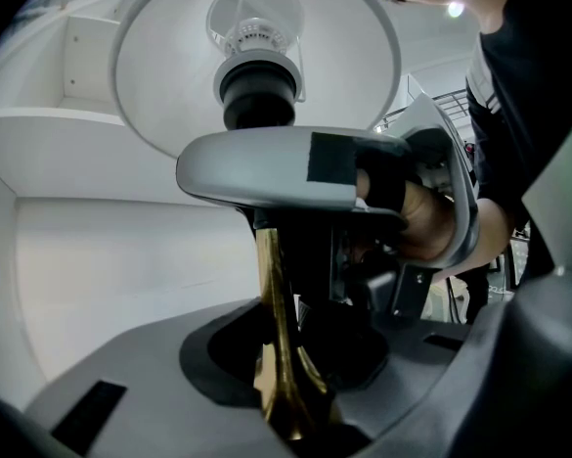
Tell me the distance between the point at [221, 303] and the point at [167, 239]. In cm, please. Number only.
Answer: 24
If I'm looking through this camera, how far away is the point at [221, 303]? In cm, please. Number only.
Answer: 39
Between the point at [186, 117] and the point at [238, 276], which is further from where the shot was taken?
Answer: point at [238, 276]
Distance of the point at [238, 276] relative to the point at [162, 279]? In cm, please. Number only.
Answer: 23
